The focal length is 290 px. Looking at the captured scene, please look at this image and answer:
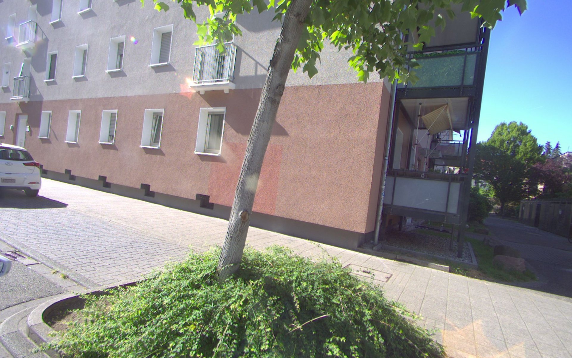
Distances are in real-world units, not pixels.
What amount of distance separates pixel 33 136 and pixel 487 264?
20.3 metres

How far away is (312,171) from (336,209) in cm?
107

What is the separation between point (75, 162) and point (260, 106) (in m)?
14.1

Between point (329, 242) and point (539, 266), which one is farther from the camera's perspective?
point (539, 266)

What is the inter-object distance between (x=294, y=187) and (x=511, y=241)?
11446 mm

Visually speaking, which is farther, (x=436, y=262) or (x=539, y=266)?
(x=539, y=266)

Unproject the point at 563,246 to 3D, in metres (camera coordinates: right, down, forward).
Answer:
(12.59, 2.60, 13.41)

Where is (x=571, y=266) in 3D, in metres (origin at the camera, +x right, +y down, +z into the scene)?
(8.29, 2.23, 8.58)

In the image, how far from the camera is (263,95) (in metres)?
2.31

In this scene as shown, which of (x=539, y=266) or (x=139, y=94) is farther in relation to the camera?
(x=139, y=94)

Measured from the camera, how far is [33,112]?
15367 mm

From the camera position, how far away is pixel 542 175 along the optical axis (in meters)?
35.6

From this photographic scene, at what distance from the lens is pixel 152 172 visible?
33.9ft

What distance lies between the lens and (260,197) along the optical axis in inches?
314

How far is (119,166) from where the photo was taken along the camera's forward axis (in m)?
11.3

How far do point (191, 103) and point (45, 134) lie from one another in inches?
430

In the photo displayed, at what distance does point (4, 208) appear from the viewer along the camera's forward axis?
23.6 ft

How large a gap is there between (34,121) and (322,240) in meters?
16.8

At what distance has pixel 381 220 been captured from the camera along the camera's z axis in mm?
7208

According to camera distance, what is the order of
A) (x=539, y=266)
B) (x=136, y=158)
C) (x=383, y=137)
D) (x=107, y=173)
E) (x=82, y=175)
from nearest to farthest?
(x=383, y=137) → (x=539, y=266) → (x=136, y=158) → (x=107, y=173) → (x=82, y=175)

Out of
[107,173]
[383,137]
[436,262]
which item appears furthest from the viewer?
[107,173]

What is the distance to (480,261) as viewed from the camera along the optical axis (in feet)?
23.2

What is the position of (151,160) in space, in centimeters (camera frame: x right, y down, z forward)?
(-479, -88, 1037)
